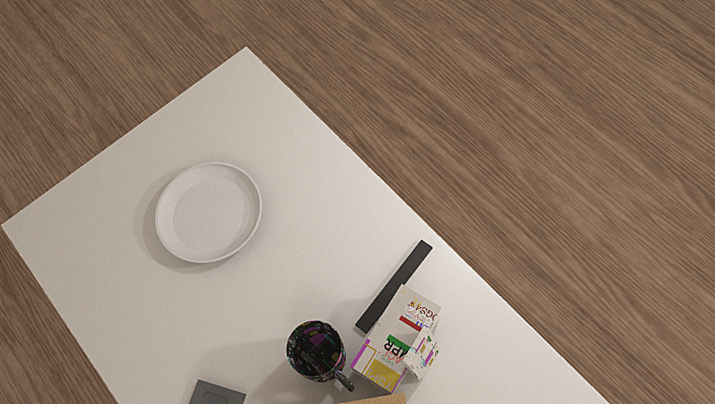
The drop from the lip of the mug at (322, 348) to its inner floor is 7.4 cm.
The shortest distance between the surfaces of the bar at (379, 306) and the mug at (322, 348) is 3.2 cm.
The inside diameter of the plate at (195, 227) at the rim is 17.1 cm.
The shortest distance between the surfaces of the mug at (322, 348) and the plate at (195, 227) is 17.6 cm.
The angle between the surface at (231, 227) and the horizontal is 0°.
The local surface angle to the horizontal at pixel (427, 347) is 76°.
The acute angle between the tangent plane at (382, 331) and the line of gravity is 90°.
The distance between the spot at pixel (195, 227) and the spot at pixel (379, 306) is 33.2 cm.
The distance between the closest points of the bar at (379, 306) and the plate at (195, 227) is 21.6 cm.
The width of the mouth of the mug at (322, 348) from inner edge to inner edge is 7.5 cm.
